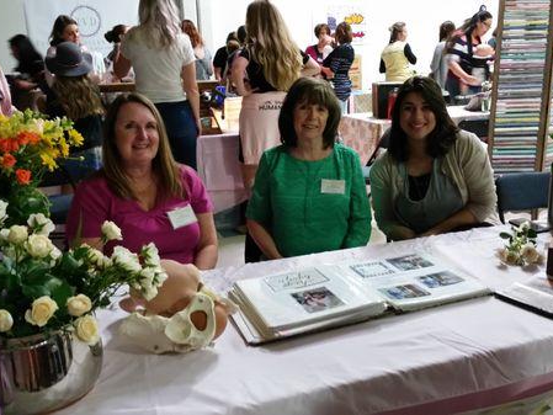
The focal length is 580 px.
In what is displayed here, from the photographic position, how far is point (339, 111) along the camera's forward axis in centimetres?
219

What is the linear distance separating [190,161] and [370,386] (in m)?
2.68

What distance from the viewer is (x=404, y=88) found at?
2180 millimetres

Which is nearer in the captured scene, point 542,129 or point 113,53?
point 542,129

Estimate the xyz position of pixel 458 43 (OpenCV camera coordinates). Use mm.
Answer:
(1852, -1664, 5798)

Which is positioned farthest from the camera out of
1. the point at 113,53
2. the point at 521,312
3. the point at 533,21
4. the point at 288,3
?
the point at 288,3

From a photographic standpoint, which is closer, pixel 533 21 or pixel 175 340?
pixel 175 340

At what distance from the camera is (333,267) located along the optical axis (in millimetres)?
1506

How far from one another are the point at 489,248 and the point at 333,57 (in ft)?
13.1

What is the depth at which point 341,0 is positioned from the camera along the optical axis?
8772 millimetres

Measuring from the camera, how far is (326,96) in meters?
2.15

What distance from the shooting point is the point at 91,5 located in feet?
22.9

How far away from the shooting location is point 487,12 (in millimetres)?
5560

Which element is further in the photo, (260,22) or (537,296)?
(260,22)

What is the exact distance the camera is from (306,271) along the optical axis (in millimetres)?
1483

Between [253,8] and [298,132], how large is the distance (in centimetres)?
140

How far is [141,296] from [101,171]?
0.95 m

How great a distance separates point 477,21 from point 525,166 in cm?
250

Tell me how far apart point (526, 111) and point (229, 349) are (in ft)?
9.63

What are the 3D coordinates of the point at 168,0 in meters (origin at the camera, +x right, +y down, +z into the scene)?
(-0.61, -1.16, 3.26)

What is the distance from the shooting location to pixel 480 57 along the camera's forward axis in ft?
18.9

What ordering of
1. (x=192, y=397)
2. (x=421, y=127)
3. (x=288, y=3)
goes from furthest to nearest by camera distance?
(x=288, y=3) > (x=421, y=127) > (x=192, y=397)

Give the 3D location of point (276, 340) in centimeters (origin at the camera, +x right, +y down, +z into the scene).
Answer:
(0, 27, 118)
